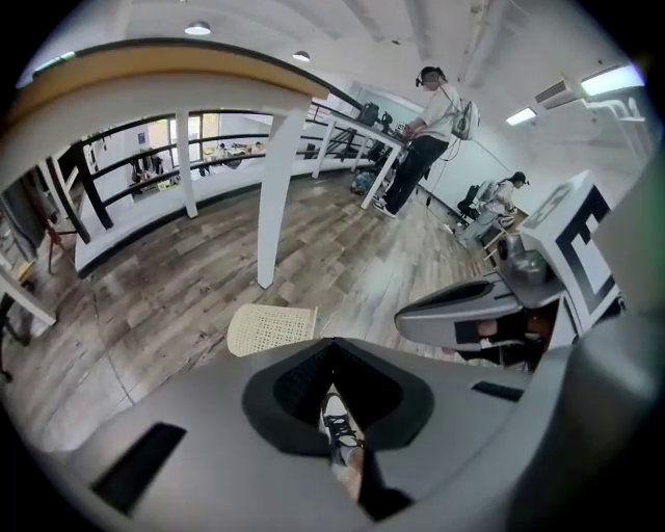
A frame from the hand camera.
The white leg seen at <275, 197> to the spot at <365, 153>, how far?
Answer: around 3.15 m
Which is further off, the spot at <455, 280> or the spot at <282, 210>?
Answer: the spot at <455, 280>
